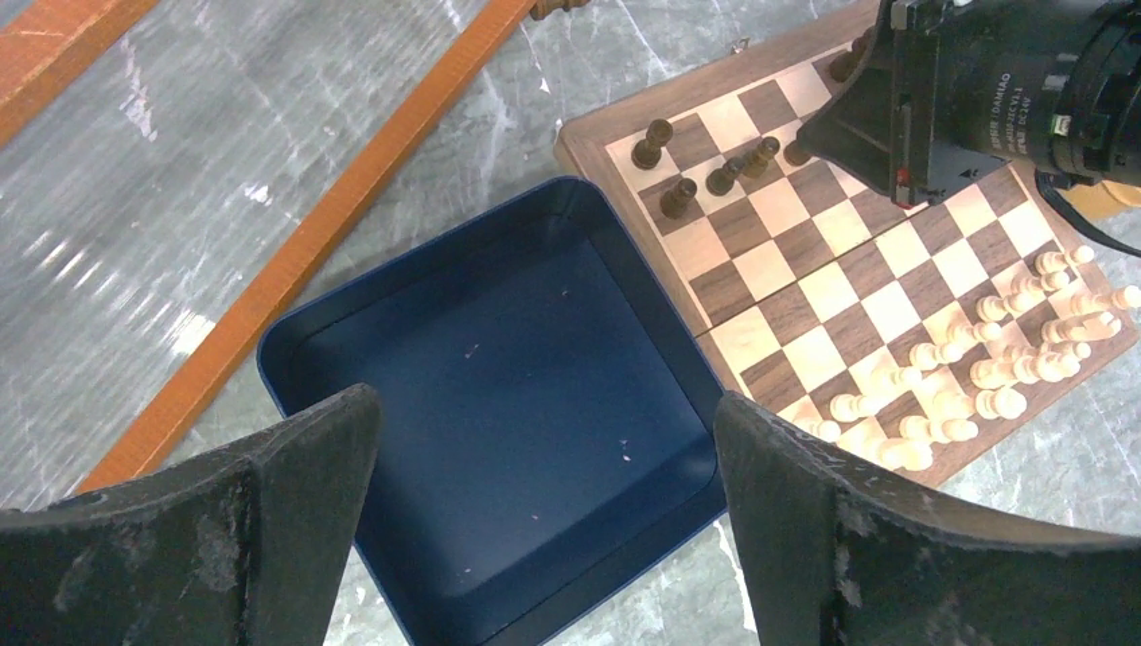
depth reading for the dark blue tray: 32.8 cm
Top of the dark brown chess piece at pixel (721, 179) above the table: 3.6 cm
